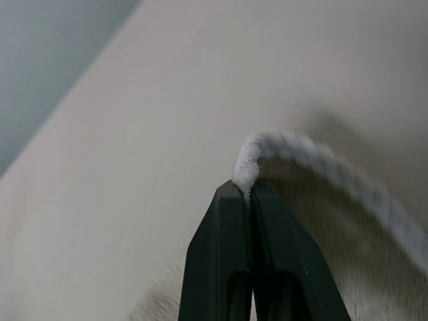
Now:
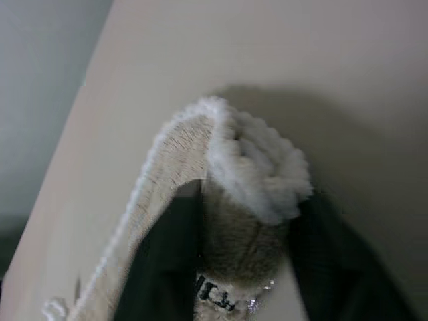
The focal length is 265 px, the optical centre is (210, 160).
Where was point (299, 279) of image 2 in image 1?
on the gripper
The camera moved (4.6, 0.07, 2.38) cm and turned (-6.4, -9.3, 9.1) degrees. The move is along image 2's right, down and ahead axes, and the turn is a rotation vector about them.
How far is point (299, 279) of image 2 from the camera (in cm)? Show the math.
Same point in image 1: it moves with the camera, so can't triangulate
Depth ~ 6.9 cm
